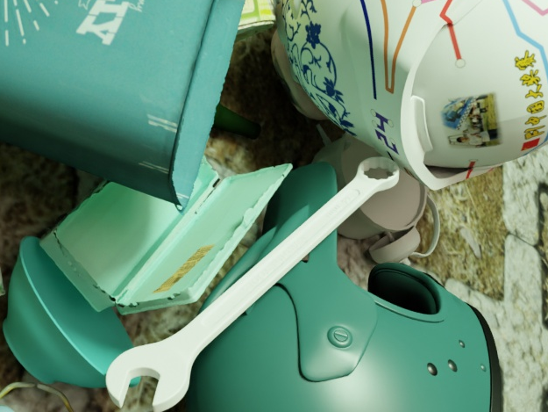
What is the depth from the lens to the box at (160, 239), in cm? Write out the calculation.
Edges: (39, 240), (282, 181)
Physical size parallel to the image plane ≈ 18.1 cm
Size in pixels = √((282 − 39)² + (240 − 181)²) = 250 px
Focal length ≈ 800 px
Distance from the camera = focal length × physical size ÷ size in pixels = 800 × 18.1 ÷ 250 = 57.9 cm
